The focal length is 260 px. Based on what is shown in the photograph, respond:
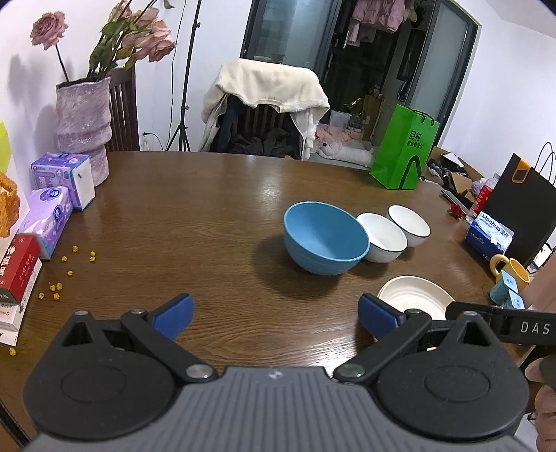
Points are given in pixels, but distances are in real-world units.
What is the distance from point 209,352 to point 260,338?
0.069 metres

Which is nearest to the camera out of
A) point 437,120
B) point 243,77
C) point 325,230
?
point 325,230

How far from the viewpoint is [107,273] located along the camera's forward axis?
1.095 ft

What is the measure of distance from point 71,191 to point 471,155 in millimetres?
3429

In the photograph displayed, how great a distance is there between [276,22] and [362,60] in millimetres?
2377

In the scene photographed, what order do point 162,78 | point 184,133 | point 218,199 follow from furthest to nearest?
point 184,133
point 162,78
point 218,199

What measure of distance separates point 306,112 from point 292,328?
4.357ft

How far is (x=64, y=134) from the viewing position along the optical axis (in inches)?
14.19

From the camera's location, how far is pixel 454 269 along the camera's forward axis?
0.536 metres

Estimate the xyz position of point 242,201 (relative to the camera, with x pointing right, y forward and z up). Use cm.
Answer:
(-7.3, 55.3, 6.5)

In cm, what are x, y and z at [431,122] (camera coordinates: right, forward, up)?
(50.4, 68.7, 35.8)

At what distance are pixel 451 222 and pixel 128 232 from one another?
924mm

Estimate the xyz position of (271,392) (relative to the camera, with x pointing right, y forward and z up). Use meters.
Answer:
(-0.001, 0.052, -0.037)

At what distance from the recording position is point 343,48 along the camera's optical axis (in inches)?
115.00

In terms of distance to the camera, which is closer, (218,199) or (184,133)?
(218,199)

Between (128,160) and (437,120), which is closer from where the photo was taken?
(128,160)

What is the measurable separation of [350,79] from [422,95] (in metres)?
1.707

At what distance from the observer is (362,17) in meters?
2.134

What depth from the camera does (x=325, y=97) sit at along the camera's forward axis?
52.44 inches

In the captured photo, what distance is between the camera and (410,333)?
76 mm

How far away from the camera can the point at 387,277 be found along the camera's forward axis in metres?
0.465

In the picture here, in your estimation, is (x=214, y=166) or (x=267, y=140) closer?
(x=214, y=166)

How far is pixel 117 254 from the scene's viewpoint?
36.6cm
